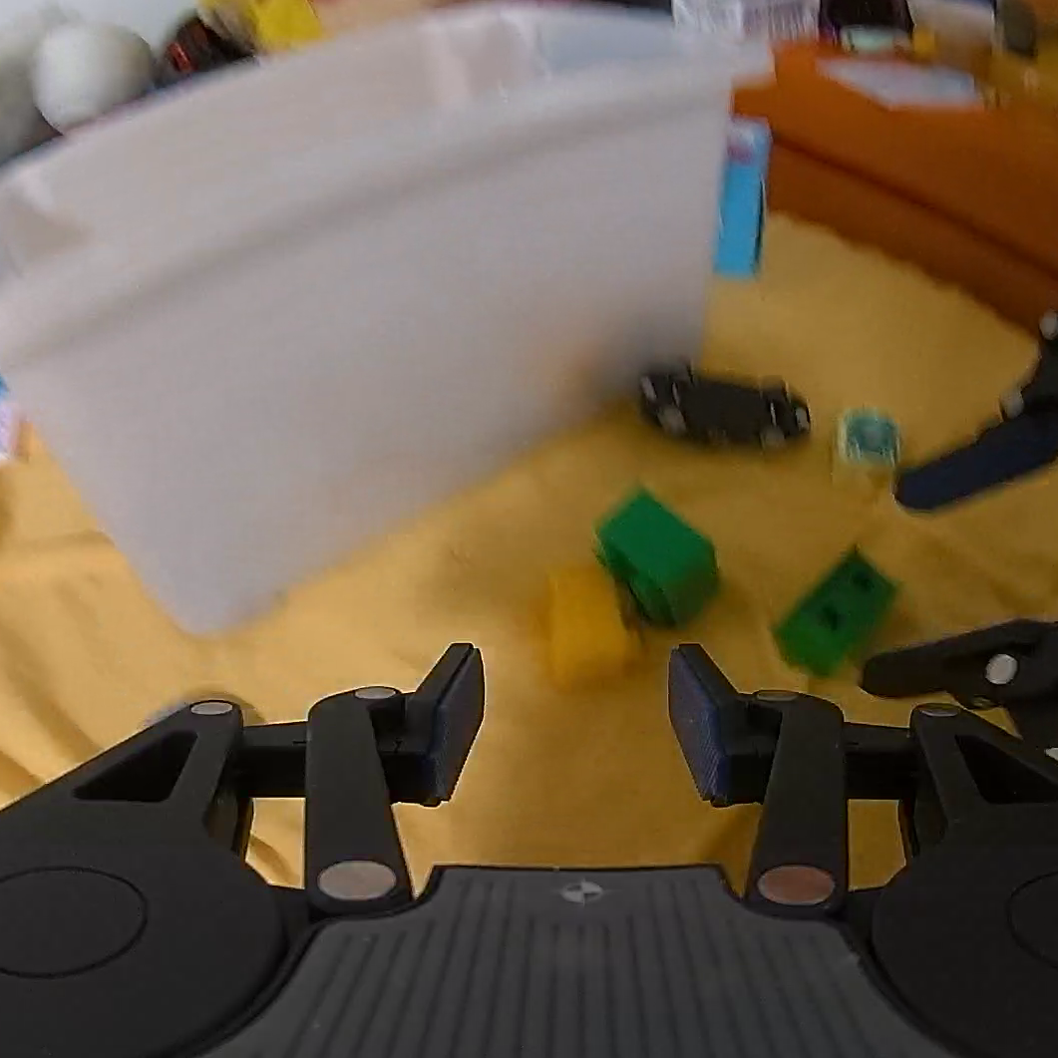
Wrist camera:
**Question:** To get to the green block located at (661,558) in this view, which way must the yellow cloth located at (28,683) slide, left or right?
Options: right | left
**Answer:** right

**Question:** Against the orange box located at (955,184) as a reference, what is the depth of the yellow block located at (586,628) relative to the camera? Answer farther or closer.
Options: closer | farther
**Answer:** closer

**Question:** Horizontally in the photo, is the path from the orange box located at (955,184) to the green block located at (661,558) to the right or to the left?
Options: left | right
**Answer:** left

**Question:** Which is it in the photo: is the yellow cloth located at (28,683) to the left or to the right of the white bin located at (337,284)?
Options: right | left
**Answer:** left

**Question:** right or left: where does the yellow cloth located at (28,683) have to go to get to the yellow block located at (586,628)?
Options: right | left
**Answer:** right

